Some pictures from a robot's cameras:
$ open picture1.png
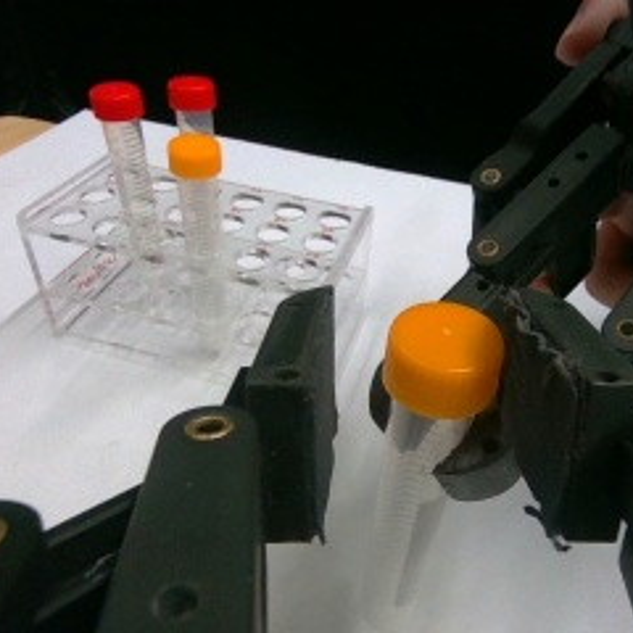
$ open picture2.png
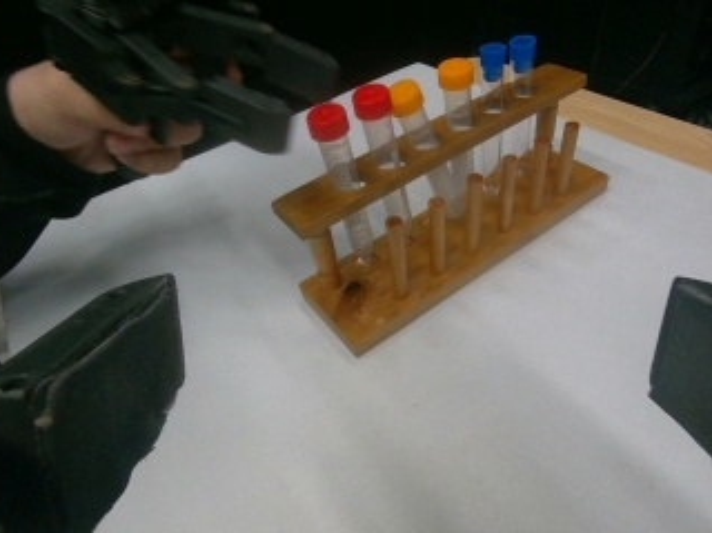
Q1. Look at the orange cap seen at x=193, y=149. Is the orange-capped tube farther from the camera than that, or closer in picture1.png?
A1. closer

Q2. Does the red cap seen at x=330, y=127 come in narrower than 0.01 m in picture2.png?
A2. no

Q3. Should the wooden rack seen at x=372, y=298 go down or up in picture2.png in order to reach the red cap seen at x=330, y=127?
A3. up

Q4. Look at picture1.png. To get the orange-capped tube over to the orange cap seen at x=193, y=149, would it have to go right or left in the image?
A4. left

